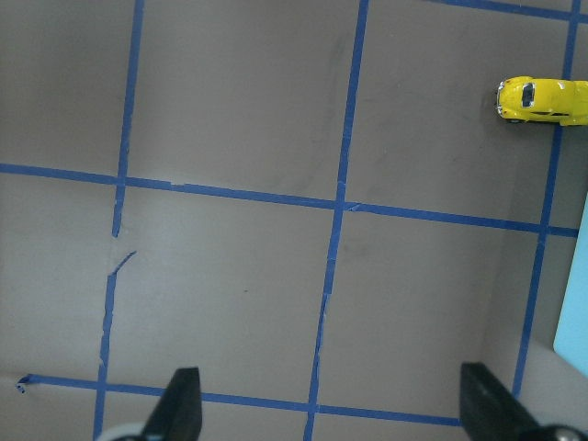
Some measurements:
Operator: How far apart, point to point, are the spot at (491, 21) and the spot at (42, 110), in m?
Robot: 0.504 metres.
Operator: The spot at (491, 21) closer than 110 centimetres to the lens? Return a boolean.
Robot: True
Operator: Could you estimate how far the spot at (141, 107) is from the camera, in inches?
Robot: 18.5 inches.
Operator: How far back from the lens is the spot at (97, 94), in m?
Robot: 0.468 metres.
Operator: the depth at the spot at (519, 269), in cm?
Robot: 49.2 centimetres.
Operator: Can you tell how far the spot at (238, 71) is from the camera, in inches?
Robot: 18.5 inches.
